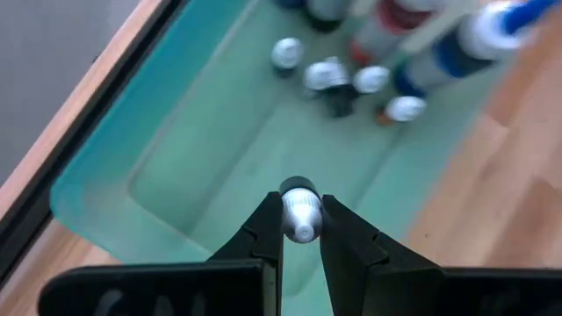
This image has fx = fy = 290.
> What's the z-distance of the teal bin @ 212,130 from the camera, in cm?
~23.2 cm
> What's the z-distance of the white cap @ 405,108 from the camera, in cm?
~20.4 cm
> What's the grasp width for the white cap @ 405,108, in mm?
~18 mm
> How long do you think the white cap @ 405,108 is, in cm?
~2.8 cm
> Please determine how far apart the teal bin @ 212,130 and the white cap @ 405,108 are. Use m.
~0.149 m
